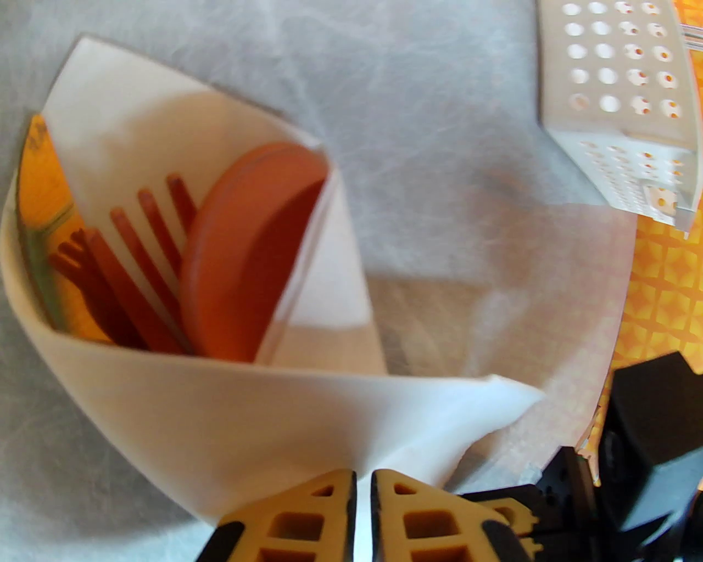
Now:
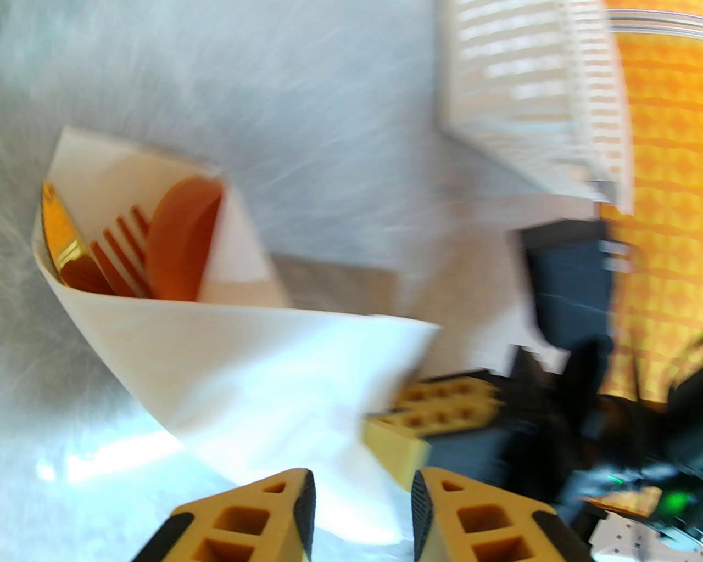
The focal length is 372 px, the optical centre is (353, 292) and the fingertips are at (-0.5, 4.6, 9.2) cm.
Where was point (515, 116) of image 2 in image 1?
[623, 130]
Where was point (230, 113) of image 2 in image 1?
[328, 71]
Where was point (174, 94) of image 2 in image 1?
[257, 25]
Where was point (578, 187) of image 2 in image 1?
[650, 208]
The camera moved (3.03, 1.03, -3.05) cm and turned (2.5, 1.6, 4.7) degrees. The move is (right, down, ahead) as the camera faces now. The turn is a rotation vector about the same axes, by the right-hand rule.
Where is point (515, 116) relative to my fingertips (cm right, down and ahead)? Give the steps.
Same point in image 1: (623, 130)
Lens distortion: too large to triangulate
Estimated depth ≈ 14.5 cm
Right of the camera ≈ 7.6 cm
Down from the camera ≈ -8.2 cm
Offset = (right, down, depth) - fingertips = (7.6, -8.2, 14.5) - (-0.5, 4.6, 9.2) = (8.1, -12.8, 5.3) cm
Is that point where the fingertips would close? no
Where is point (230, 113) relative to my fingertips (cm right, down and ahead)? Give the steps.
Same point in image 1: (328, 71)
Lens distortion: too large to triangulate
Estimated depth ≈ 11.1 cm
Right of the camera ≈ -4.3 cm
Down from the camera ≈ -6.2 cm
Offset = (right, down, depth) - fingertips = (-4.3, -6.2, 11.1) - (-0.5, 4.6, 9.2) = (-3.8, -10.8, 1.9) cm
Is that point where the fingertips would close? no
